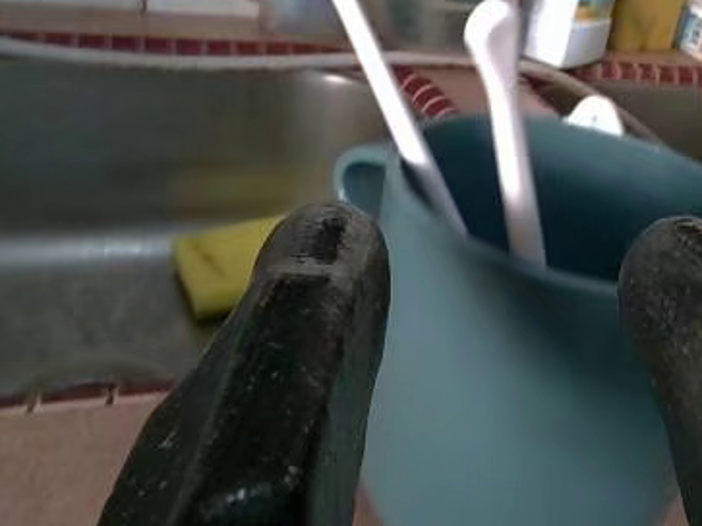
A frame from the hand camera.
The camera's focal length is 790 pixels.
camera distance: the spot at pixel 474,347 less than the spot at pixel 10,246? Return a boolean. True
Estimate the camera's range to the spot at pixel 393,14. Measure in cm. 51.7 cm.
Under 20 cm from the camera, the spot at pixel 43,57? Return a boolean. False
which of the spot at pixel 204,250 and the spot at pixel 242,325 does the camera see from farther away The spot at pixel 204,250.
Please give distance of the spot at pixel 474,347 from the spot at pixel 312,391. Measure in cm. 9.6 cm.
Can you estimate how far the spot at pixel 10,246 is from the spot at pixel 43,57 in cm? 13.4 cm.
please estimate depth for the spot at pixel 312,391
Measure in cm. 6.5 cm.
